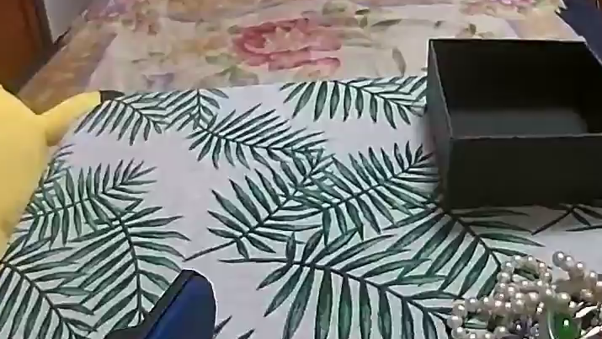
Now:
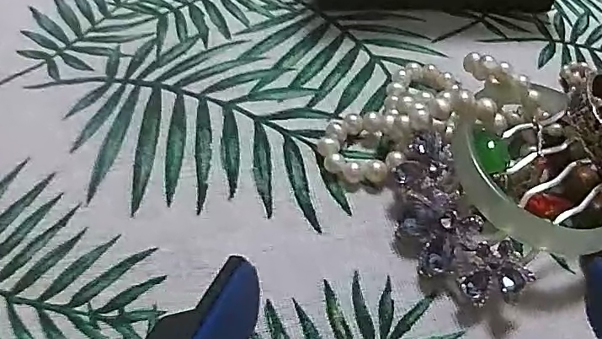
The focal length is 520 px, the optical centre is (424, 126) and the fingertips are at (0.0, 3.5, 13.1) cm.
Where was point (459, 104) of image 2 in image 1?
[545, 297]
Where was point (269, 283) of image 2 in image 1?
out of view
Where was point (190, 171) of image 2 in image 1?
[356, 335]
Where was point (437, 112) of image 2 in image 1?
[530, 302]
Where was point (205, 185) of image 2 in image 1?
out of view
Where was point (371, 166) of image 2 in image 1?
[484, 336]
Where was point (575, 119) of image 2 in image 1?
out of view
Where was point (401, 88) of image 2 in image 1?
[507, 276]
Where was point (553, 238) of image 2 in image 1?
out of view
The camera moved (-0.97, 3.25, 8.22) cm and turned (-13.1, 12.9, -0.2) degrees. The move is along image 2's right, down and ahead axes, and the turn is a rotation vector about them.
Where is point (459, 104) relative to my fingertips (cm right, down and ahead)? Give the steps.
Same point in image 1: (545, 297)
Lens distortion: too large to triangulate
Estimated depth ≈ 17.0 cm
Right of the camera = (x - centre x) × depth / focal length = (459 - 424) × 17.0 / 520 = 1.1 cm
Down from the camera = (y - centre y) × depth / focal length = (104 - 126) × 17.0 / 520 = -0.7 cm
Offset = (right, down, depth) - fingertips = (1.1, -0.7, 17.0) - (0.0, 3.5, 13.1) = (1.1, -4.2, 3.9) cm
Between the fingers? no
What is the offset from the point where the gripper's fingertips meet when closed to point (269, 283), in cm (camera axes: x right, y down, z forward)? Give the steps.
Same point in image 1: out of view, so can't triangulate
Estimated depth ≈ 14.7 cm
Right of the camera ≈ -4.7 cm
Down from the camera ≈ 4.7 cm
Offset = (right, down, depth) - fingertips = (-4.7, 4.7, 14.7) - (0.0, 3.5, 13.1) = (-4.7, 1.2, 1.6) cm
Between the fingers? maybe
